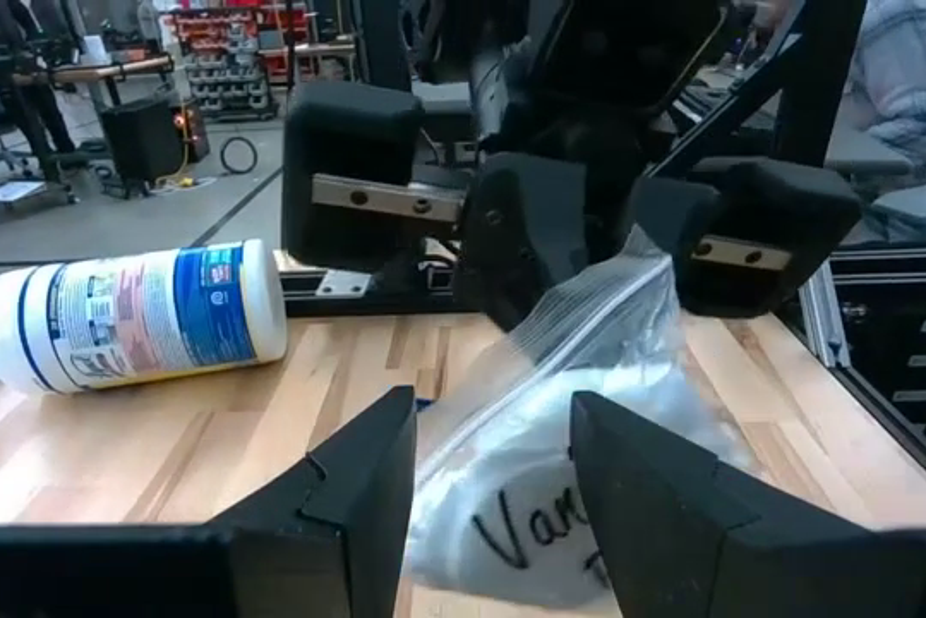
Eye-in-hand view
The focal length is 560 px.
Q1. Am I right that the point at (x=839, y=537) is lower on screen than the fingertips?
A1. Yes.

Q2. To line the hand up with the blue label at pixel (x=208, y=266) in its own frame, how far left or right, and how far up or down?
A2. 7.8 in to the left, then 2.3 in down.

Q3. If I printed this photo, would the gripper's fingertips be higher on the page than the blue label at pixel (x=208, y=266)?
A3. No.

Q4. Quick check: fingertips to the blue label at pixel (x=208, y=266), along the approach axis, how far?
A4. 12.9 in.

